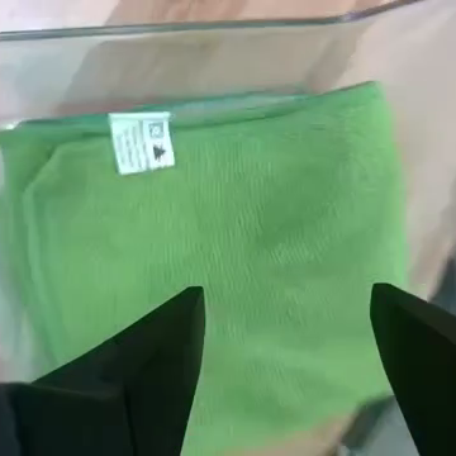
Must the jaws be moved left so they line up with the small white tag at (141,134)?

yes

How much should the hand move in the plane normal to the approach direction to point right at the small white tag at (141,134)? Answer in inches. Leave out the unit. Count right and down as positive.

[-2.2, -1.4]

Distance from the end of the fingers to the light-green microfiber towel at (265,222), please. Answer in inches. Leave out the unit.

3.5

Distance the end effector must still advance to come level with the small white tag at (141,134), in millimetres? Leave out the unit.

81

